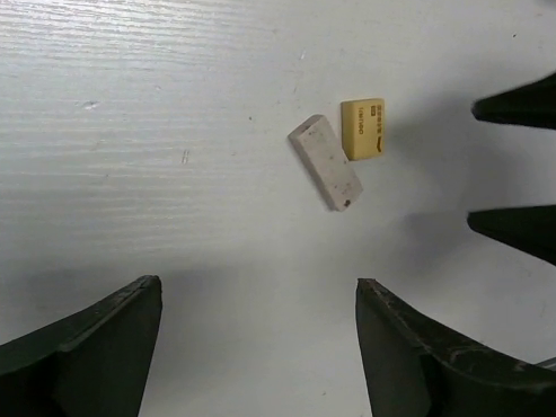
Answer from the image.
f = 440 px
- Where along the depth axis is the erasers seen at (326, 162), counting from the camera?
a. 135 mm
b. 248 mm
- b.
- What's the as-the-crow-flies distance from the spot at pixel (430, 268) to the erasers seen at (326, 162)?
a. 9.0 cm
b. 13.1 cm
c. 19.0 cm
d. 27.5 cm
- b.
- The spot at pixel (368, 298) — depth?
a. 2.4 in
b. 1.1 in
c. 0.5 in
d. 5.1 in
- d.
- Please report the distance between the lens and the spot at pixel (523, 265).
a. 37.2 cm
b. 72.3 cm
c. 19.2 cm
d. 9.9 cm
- a.
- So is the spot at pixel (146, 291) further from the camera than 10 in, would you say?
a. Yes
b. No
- b.
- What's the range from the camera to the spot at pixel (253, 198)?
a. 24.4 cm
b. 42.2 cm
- a.
